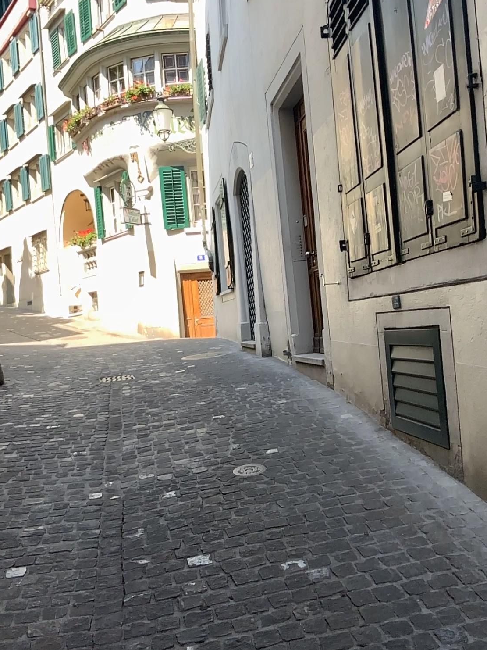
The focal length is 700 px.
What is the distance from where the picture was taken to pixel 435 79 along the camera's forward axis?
10.6 ft

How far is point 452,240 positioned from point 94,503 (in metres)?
2.25

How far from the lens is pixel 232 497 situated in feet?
11.9

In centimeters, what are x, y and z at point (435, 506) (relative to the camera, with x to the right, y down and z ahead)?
(88, 83, 319)

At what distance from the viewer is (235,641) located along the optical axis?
7.62 feet

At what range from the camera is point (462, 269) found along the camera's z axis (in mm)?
3202

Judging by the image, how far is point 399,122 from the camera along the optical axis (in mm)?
3778

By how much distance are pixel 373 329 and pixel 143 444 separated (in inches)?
67.7

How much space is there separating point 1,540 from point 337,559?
1562 millimetres

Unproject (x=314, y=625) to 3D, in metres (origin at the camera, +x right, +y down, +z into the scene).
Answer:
(0.24, 1.01, 2.36)

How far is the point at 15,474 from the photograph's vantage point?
14.0ft

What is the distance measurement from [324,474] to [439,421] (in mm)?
677

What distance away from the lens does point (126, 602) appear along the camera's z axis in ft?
8.74

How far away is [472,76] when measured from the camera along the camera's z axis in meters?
2.86

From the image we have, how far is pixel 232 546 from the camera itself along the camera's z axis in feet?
9.97

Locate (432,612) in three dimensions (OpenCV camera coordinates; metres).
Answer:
(0.64, 0.97, 2.34)
